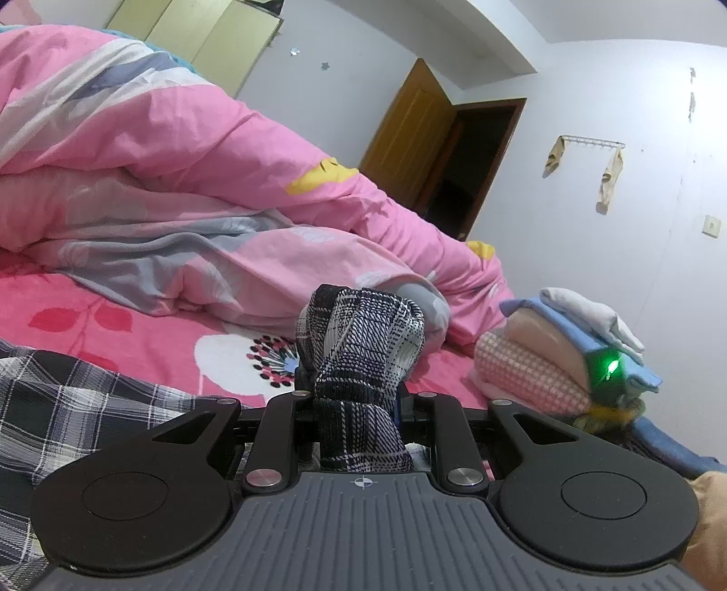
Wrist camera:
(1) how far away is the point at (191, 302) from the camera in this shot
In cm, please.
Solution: about 36.4 cm
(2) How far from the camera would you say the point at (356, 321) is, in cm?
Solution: about 11.1 cm
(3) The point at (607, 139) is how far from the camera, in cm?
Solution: about 137.7 cm
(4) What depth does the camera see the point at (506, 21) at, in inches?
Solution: about 63.1 in
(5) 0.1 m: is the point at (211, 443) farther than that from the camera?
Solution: nope
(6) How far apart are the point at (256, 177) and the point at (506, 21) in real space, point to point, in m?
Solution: about 2.408 m
